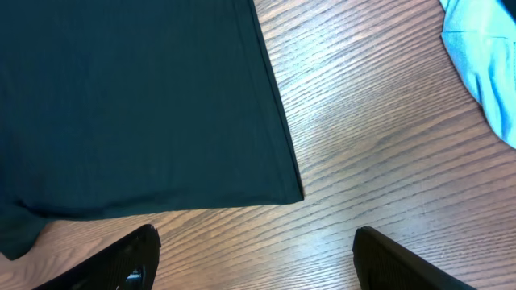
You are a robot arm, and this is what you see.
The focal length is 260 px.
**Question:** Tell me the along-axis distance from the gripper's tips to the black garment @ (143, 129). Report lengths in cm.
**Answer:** 24.1 cm

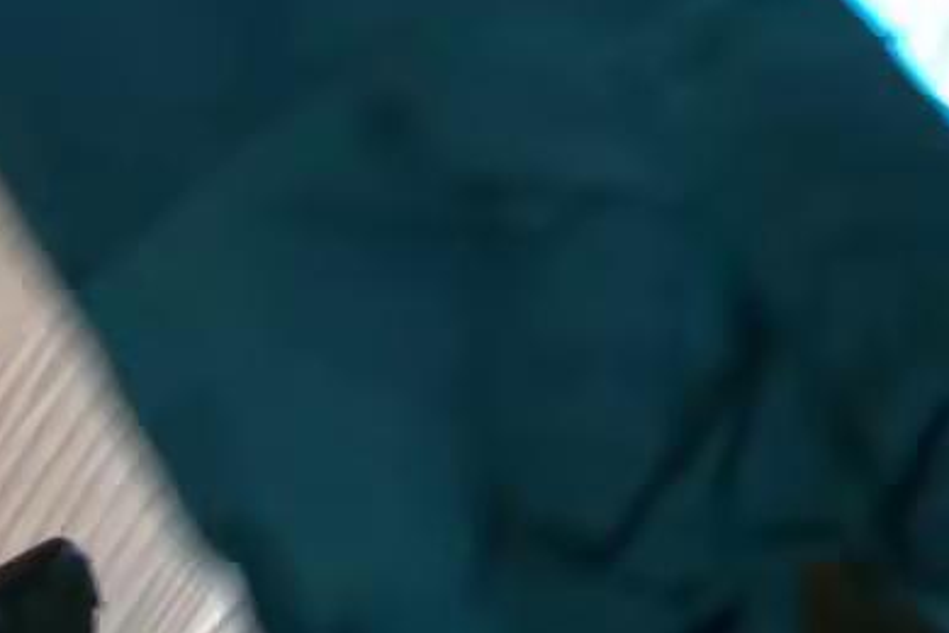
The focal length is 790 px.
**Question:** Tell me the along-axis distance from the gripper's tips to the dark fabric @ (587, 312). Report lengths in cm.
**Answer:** 16.3 cm

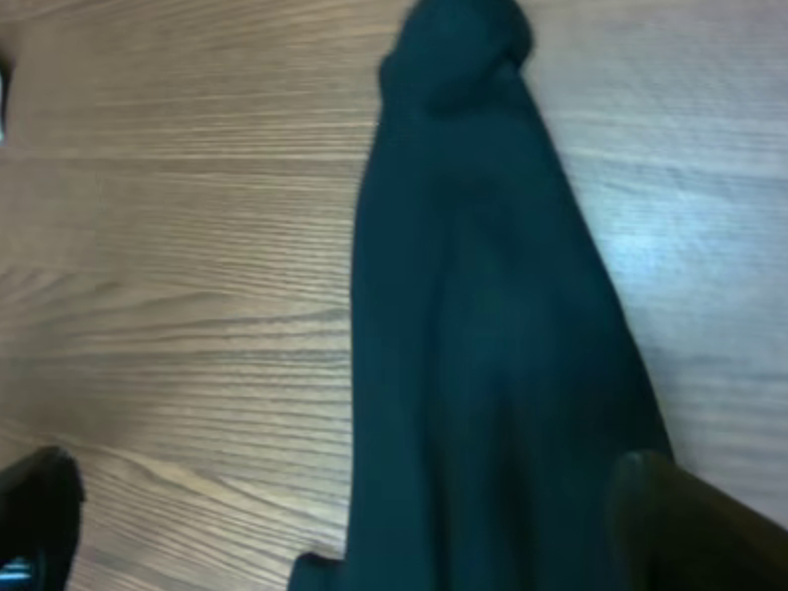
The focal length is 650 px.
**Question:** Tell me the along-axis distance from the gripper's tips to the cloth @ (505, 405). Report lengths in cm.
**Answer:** 21.2 cm

